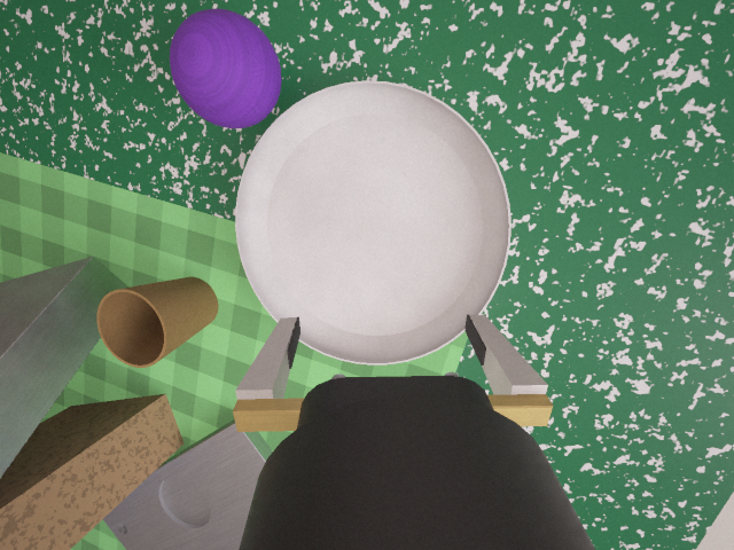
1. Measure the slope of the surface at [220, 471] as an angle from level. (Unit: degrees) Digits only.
0
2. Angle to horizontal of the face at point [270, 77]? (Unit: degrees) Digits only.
82
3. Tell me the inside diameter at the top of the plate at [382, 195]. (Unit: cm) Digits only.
16.1
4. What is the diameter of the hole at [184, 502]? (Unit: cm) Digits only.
5.2
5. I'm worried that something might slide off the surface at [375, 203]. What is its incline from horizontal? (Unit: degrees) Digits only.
0
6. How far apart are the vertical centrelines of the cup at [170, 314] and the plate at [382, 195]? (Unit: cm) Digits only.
14.5
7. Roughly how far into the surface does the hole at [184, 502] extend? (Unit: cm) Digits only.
0.3
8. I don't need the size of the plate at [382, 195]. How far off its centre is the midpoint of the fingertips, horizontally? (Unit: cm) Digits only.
4.2
